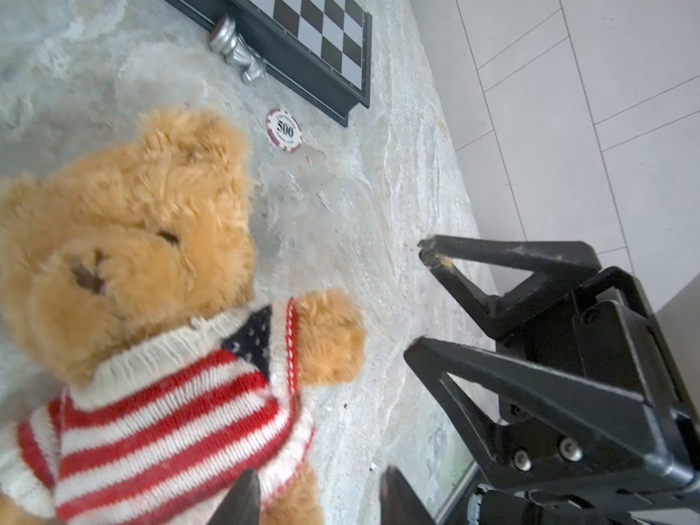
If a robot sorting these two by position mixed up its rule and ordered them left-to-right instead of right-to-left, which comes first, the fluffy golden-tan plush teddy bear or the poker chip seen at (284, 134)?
the fluffy golden-tan plush teddy bear
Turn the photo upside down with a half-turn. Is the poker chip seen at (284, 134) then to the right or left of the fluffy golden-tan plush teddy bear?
left
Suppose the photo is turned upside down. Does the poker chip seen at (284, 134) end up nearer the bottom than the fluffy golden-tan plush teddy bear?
yes
